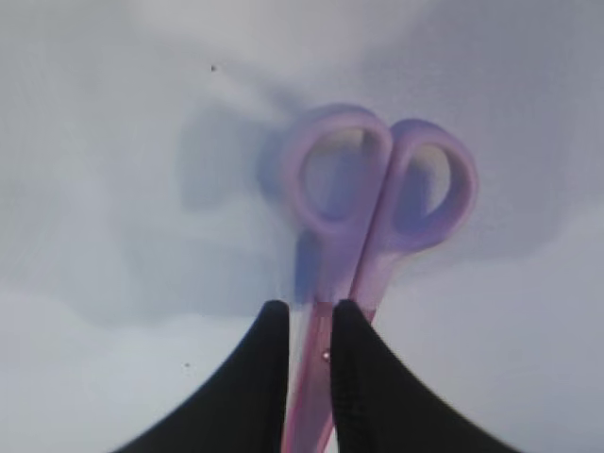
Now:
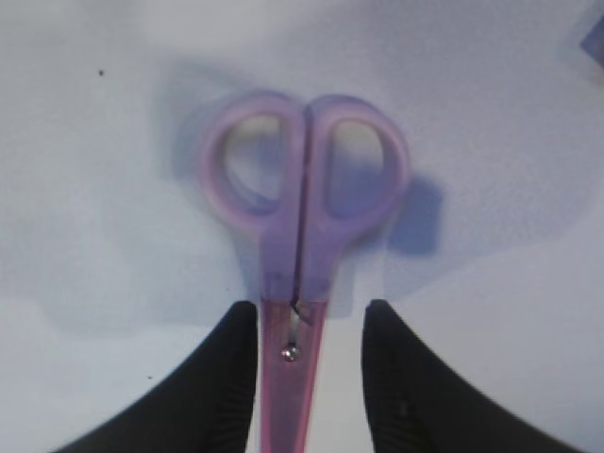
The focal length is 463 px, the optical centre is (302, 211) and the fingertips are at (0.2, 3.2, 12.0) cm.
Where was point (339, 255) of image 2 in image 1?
[397, 267]
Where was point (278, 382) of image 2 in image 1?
[316, 383]
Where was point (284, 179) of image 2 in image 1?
[362, 191]
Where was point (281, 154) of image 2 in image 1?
[363, 168]
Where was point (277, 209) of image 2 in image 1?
[349, 218]
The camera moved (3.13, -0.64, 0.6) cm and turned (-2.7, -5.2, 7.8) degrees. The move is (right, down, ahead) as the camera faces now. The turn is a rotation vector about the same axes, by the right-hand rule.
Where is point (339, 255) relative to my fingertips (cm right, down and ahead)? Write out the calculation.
Same point in image 1: (397, 267)
Lens distortion: small
With the camera's turn undone = (397, 267) rotated by (2.7, 5.2, -7.8) degrees = (447, 230)
Parallax in x = 447 − 339 = 108 px
Pixels from centre = 447 − 302 = 145 px
Depth = (focal length × move right − pixels from centre × move ahead) / parallax = (463 × 3.13 − 145 × 0.6) / 108 = (1449.19 − 87) / 108 = 1362.19 / 108 = 12.6 cm
Right of the camera = (x − centre x) × depth / focal length = (339 − 302) × 12.6 / 463 = 1.0 cm
Down from the camera = (y − centre y) × depth / focal length = (255 − 211) × 12.6 / 463 = 1.2 cm
Offset = (right, down, depth) − fingertips = (1.0, 1.2, 12.6) − (0.2, 3.2, 12.0) = (0.8, -2.0, 0.6) cm
Between the fingers? maybe
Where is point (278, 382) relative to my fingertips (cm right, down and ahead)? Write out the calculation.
Same point in image 1: (316, 383)
Lens distortion: small
With the camera's turn undone = (316, 383) rotated by (2.7, 5.2, -7.8) degrees = (379, 354)
Parallax in x = 379 − 278 = 101 px
Pixels from centre = 379 − 302 = 77 px
Depth = (focal length × move right − pixels from centre × move ahead) / parallax = (463 × 3.13 − 77 × 0.6) / 101 = (1449.19 − 46.2) / 101 = 1402.99 / 101 = 13.9 cm
Right of the camera = (x − centre x) × depth / focal length = (278 − 302) × 13.9 / 463 = -0.7 cm
Down from the camera = (y − centre y) × depth / focal length = (382 − 211) × 13.9 / 463 = 5.1 cm
Offset = (right, down, depth) − fingertips = (-0.7, 5.1, 13.9) − (0.2, 3.2, 12.0) = (-0.9, 1.9, 1.9) cm
Between the fingers? no
